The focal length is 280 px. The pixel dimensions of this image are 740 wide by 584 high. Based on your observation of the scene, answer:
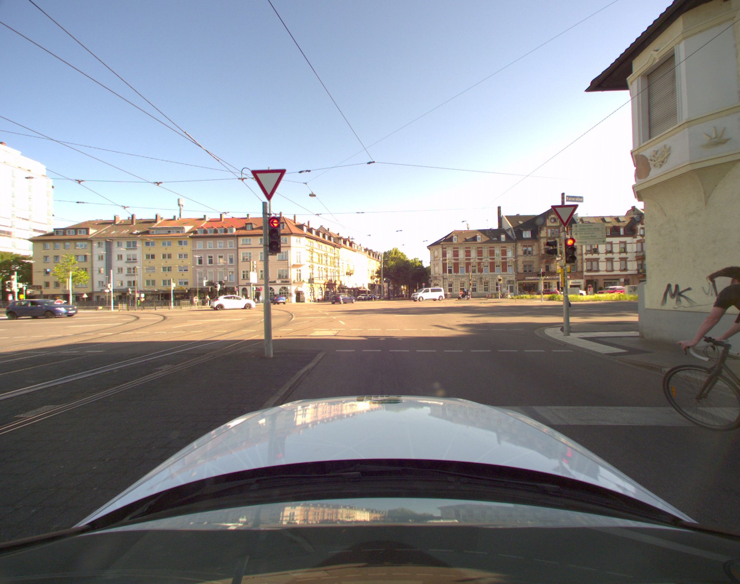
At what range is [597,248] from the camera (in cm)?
6095

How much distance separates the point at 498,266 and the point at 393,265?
23.7m

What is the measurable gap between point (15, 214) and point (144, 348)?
115 metres

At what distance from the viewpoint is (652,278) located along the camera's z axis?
24.1 feet

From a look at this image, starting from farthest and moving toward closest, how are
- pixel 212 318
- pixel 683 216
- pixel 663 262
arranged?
1. pixel 212 318
2. pixel 663 262
3. pixel 683 216

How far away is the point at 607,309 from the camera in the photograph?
18.7 meters

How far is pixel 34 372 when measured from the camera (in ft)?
17.1

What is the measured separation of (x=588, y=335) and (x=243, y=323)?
14140 mm

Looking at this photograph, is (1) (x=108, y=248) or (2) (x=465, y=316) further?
(1) (x=108, y=248)

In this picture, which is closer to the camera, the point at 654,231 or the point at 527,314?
the point at 654,231

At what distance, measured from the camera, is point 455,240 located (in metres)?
62.8

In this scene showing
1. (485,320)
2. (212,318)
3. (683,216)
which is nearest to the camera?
(683,216)

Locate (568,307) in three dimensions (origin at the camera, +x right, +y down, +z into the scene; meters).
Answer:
(14.39, 1.28, 20.58)

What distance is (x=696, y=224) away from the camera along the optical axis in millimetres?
6318

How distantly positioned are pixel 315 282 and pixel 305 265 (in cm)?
528

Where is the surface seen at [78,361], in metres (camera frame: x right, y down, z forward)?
(-6.63, 1.57, 6.18)

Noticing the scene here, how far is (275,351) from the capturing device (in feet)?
22.2

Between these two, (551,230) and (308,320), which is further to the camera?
(551,230)

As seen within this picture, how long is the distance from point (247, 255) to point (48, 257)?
43104 millimetres

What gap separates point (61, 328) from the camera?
1419 cm

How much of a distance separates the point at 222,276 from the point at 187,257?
836 cm

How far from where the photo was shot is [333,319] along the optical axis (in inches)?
578

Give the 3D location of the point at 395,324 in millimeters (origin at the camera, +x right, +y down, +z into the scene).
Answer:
(912, 1490, 12196)
